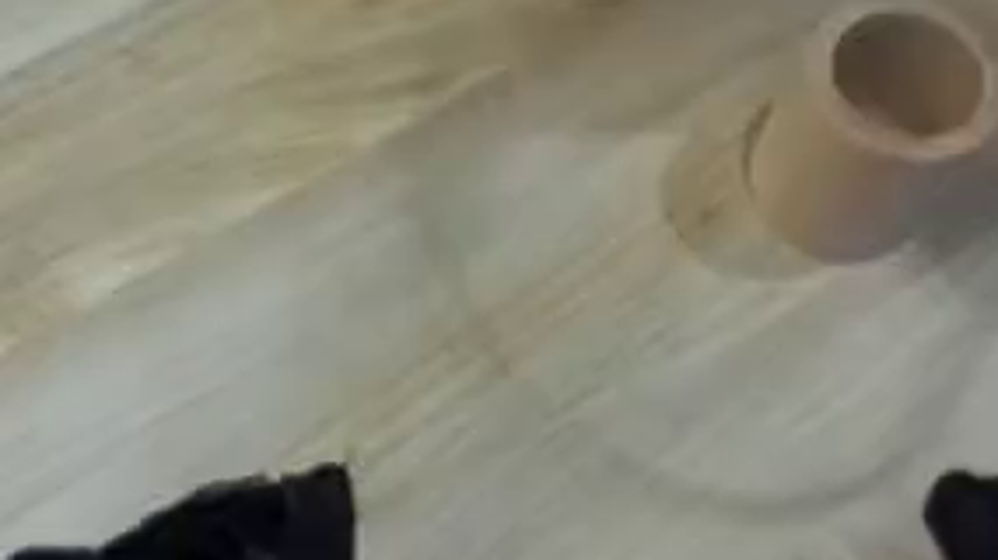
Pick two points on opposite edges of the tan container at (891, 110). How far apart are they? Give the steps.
True size: about 5.5 cm
Edge pixels: (793, 78), (954, 184)
Apparent size = sqrt((954 - 793)^2 + (184 - 78)^2) = 193 px
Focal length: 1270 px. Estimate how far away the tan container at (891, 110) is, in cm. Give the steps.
Distance from the camera = focal length * true size / apparent size = 1270 * 5.5 / 193 = 36.2 cm
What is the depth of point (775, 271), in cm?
40.5
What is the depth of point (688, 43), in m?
0.439
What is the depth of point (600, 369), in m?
0.390
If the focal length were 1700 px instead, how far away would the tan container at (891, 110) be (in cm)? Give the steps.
Distance from the camera = focal length * true size / apparent size = 1700 * 5.5 / 193 = 48.4 cm
